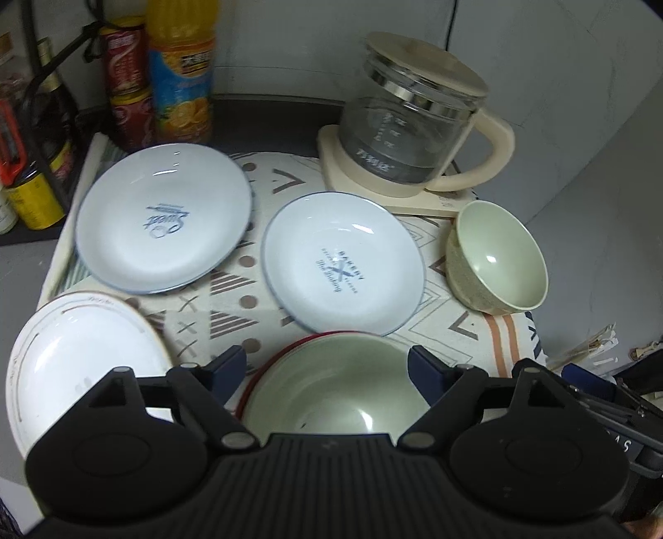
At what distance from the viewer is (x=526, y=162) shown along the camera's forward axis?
2.096 feet

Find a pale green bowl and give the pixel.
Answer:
(336,389)

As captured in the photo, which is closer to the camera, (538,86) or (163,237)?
(163,237)

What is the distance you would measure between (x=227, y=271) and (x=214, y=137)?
0.708 ft

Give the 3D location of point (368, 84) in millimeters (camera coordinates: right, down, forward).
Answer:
(43, -208, 286)

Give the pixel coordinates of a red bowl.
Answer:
(290, 348)

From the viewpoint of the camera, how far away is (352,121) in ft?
1.092

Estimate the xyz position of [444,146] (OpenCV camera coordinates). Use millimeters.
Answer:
(136, -153, 320)

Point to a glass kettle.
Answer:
(409, 128)

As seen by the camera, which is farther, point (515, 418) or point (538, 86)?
point (538, 86)

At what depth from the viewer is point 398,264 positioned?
351 mm

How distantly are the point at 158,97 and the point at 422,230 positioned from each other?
38.5 centimetres

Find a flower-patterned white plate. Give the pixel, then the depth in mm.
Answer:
[78, 360], 218 mm

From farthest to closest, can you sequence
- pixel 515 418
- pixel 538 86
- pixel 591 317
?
1. pixel 591 317
2. pixel 538 86
3. pixel 515 418

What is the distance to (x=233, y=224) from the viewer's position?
310 millimetres

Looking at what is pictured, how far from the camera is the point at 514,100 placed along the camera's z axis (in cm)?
45.5

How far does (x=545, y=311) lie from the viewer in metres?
0.879

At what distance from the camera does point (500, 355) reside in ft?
1.138

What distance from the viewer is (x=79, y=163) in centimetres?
25.8

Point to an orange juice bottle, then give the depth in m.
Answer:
(179, 71), 0.256 m

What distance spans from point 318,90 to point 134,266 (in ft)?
1.197

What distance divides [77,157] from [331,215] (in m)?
0.331
